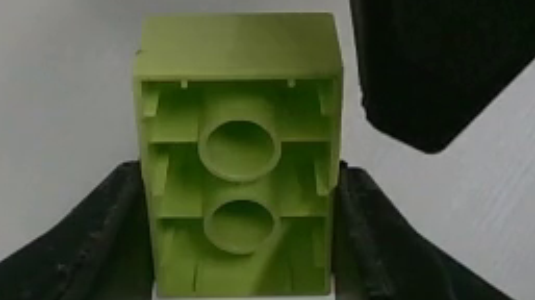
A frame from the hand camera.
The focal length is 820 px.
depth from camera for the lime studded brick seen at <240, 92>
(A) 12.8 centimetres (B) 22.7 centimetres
(A)
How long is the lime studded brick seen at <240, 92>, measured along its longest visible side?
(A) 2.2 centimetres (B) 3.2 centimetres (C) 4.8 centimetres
(C)
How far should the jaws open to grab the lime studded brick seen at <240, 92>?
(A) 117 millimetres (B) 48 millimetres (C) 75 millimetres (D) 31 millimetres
(D)
